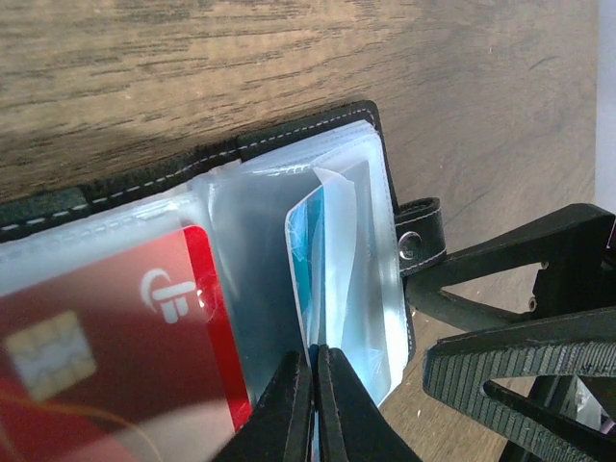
* **point (244, 228) distance to camera:** 0.09 m
* **farther of point (459, 55) and point (247, 334):** point (459, 55)
* **direct distance point (560, 258)–point (459, 55):** 0.10 m
* **depth of point (253, 17):** 0.09 m
* **point (380, 205) camera distance:** 0.12 m
* **Euclidean point (244, 228)–point (180, 100):** 0.03 m
* **far object point (560, 258) vs point (180, 100):** point (560, 258)
